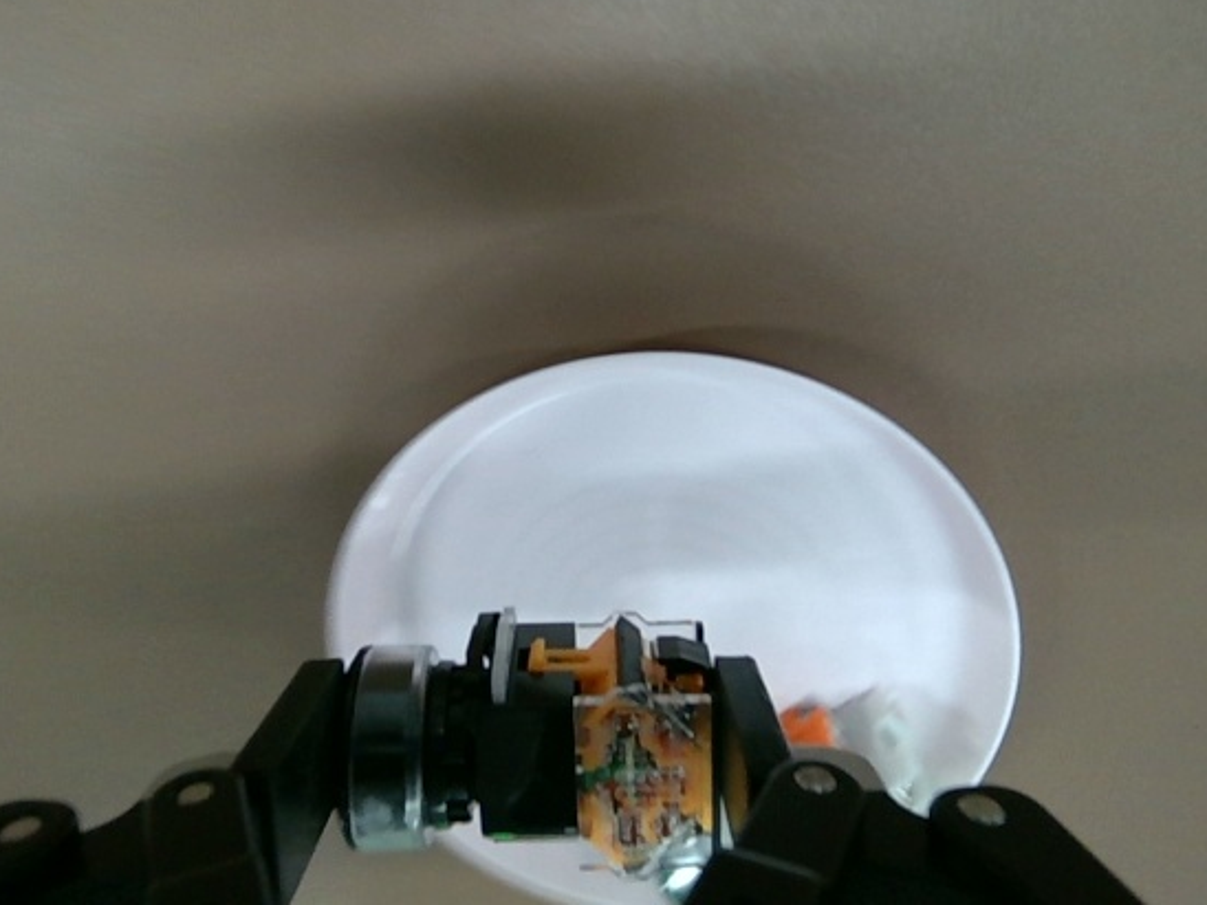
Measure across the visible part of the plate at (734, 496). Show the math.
Actual span ≈ 17.1 cm
Edges: (385, 467), (1018, 633)
Apparent span = √((1018 − 385)² + (633 − 467)²) = 654 px
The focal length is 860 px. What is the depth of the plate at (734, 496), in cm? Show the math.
Distance = focal length × actual span / apparent span = 860 × 17.1 / 654 = 22.5 cm
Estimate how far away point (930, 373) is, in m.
0.214
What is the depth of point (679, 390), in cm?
21.4
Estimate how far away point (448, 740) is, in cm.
14.2
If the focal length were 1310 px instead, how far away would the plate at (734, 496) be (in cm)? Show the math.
Distance = focal length × actual span / apparent span = 1310 × 17.1 / 654 = 34.3 cm
